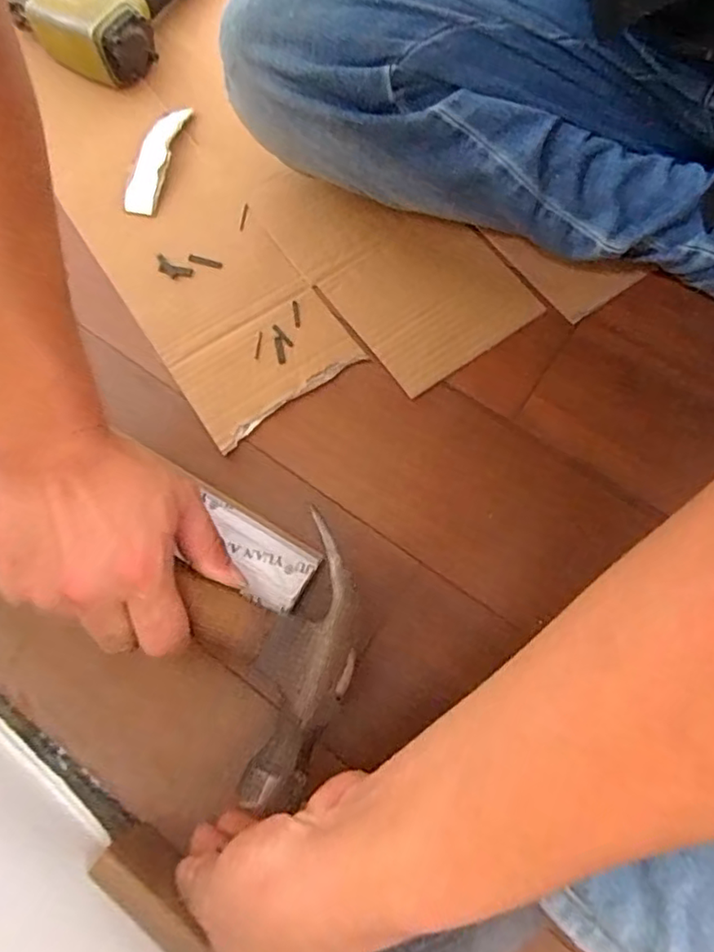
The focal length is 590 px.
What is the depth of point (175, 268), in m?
0.48
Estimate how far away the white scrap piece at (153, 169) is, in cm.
52.5
